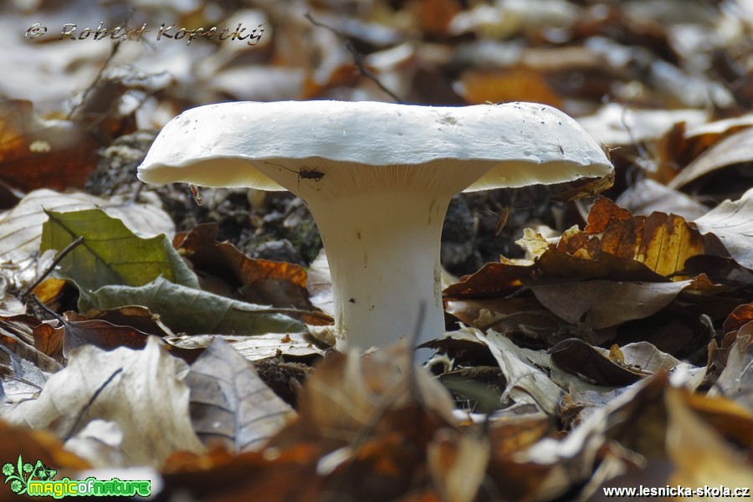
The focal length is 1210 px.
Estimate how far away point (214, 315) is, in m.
0.351
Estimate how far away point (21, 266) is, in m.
0.372
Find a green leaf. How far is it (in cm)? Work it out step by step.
Pixel: (194, 309)
Edges: (92, 292), (303, 329)
Size in the image = √((303 - 92)² + (329 - 292)²) = 214 px
True size ≈ 6.2 cm
Distance = focal length × true size / size in the image = 1210 × 6.2 / 214 = 35.1 cm
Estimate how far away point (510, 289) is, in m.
0.355
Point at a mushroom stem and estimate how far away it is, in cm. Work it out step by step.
Pixel: (384, 265)
Edges: (377, 192), (389, 342)
Size in the image = √((389 - 377)² + (342 - 192)²) = 150 px
True size ≈ 4.0 cm
Distance = focal length × true size / size in the image = 1210 × 4.0 / 150 = 32.3 cm
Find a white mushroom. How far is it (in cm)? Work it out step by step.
Pixel: (376, 185)
Edges: (139, 175), (604, 175)
Size in the image = 604 - 139 = 465 px
True size ≈ 11.5 cm
Distance = focal length × true size / size in the image = 1210 × 11.5 / 465 = 29.9 cm
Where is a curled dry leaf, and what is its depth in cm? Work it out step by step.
Pixel: (606, 300)
Edges: (539, 300), (691, 282)
Size in the image = √((691 - 539)² + (300 - 282)²) = 153 px
True size ≈ 4.3 cm
Distance = focal length × true size / size in the image = 1210 × 4.3 / 153 = 34.0 cm
